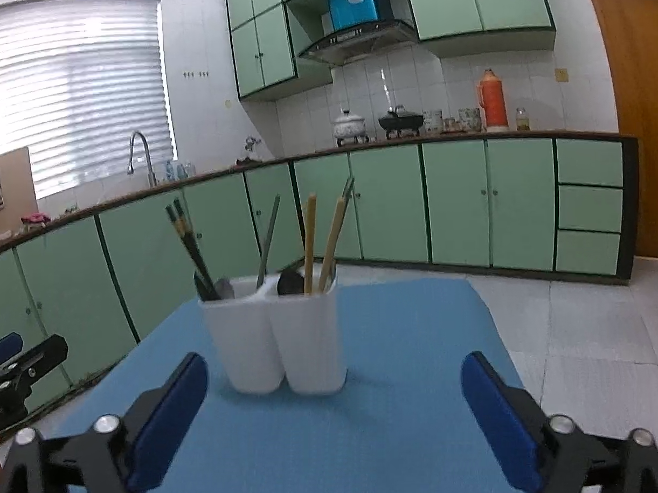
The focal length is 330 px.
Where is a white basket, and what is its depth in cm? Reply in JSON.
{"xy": [240, 327], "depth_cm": 34.0}
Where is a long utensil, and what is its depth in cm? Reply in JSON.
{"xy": [260, 280], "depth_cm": 38.9}
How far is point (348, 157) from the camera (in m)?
1.957
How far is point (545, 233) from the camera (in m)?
1.461
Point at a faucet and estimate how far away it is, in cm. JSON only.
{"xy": [152, 178], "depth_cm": 180.2}
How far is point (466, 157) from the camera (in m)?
1.564
